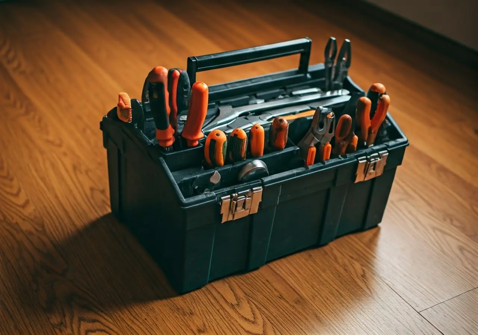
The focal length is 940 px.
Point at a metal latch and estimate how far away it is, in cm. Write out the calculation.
Location: (240, 203)
Endpoints: (221, 213), (262, 194)
Apparent span = √((262 - 221)² + (213 - 194)²) = 45 px
Physical span ≈ 6.3 cm
Distance = focal length × physical span / apparent span = 940 × 6.3 / 45 = 131.6 cm
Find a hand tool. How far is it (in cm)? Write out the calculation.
Location: (269, 105)
Endpoints: (204, 126), (346, 89)
Apparent span = √((346 - 204)² + (126 - 89)²) = 147 px
Physical span ≈ 22.1 cm
Distance = focal length × physical span / apparent span = 940 × 22.1 / 147 = 141.3 cm
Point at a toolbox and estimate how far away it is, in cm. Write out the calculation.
Location: (251, 205)
Endpoints: (112, 208), (404, 152)
Apparent span = √((404 - 112)² + (208 - 152)²) = 297 px
Physical span ≈ 43.0 cm
Distance = focal length × physical span / apparent span = 940 × 43.0 / 297 = 136.1 cm
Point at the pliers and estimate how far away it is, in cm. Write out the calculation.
Location: (367, 111)
Endpoints: (362, 144), (380, 83)
Apparent span = √((380 - 362)² + (144 - 83)²) = 64 px
Physical span ≈ 9.3 cm
Distance = focal length × physical span / apparent span = 940 × 9.3 / 64 = 136.6 cm
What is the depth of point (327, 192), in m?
1.393
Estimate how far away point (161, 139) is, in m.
1.284
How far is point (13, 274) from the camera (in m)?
1.351
